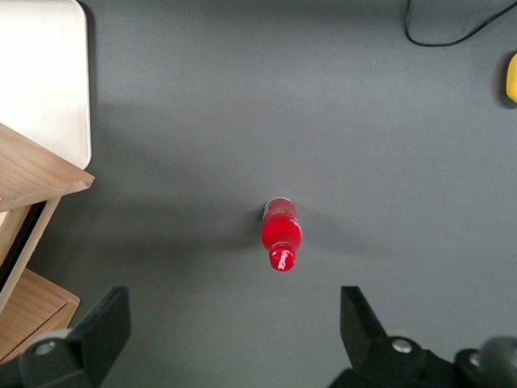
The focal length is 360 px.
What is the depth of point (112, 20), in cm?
53.7
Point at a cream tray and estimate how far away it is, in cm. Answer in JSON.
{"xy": [17, 69], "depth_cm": 55.5}
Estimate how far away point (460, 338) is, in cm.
58.9
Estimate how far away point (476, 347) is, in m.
0.591
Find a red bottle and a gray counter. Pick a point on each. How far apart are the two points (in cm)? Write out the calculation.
Red bottle: pixel (282, 234), depth ≈ 42.0 cm
Gray counter: pixel (258, 86), depth ≈ 54.2 cm
Difference in the image plane ≈ 20.3 cm
Depth difference = 54.2 − 42.0 = 12.2 cm
Distance = √(difference in the image plane² + depth difference²) = √(20.3² + 12.2²) = 23.7 cm
